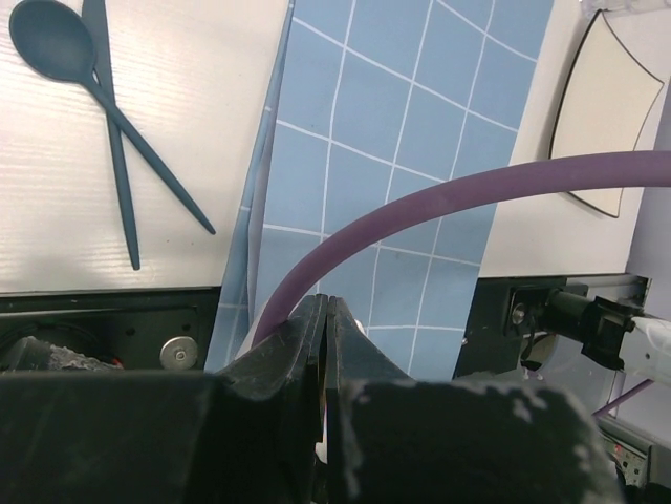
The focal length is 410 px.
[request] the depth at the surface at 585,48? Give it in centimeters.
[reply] 51.5cm
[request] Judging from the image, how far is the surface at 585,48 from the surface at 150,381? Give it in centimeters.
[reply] 64.1cm
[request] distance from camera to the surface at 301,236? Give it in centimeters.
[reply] 35.9cm
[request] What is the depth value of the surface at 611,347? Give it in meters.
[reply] 0.501m
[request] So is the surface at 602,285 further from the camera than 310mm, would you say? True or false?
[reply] True
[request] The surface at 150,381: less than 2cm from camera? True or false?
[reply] False
